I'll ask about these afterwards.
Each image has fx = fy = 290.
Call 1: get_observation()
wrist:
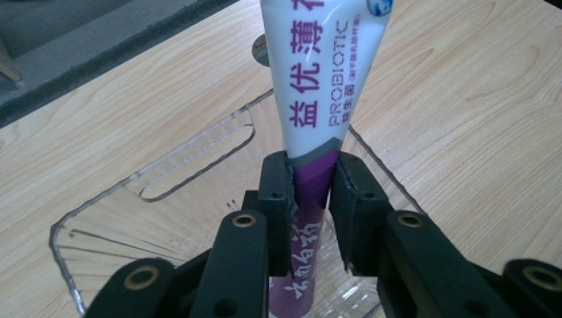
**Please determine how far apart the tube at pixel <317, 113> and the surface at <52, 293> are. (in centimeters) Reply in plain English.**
It comes to 22.9 cm.

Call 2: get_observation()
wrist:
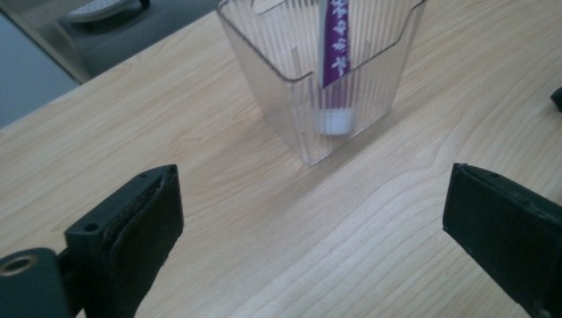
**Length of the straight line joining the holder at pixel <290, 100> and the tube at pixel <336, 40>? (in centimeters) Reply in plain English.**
Just about 6.9 cm.

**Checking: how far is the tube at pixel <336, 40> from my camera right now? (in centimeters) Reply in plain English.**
About 20.5 cm.

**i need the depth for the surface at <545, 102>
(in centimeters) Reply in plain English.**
Around 24.1 cm.

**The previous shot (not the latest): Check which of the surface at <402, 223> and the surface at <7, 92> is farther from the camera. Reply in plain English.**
The surface at <7, 92> is more distant.

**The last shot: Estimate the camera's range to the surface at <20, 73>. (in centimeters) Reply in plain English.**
Looks like 107.8 cm.

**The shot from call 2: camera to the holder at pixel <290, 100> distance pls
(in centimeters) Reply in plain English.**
The camera is 17.2 cm from the holder at pixel <290, 100>.

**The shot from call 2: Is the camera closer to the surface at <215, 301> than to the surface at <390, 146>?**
yep

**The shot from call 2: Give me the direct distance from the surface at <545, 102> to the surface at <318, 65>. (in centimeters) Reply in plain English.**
It's about 19.5 cm.

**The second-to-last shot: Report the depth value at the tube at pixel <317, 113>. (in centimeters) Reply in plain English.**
The tube at pixel <317, 113> sits about 7.8 cm away.

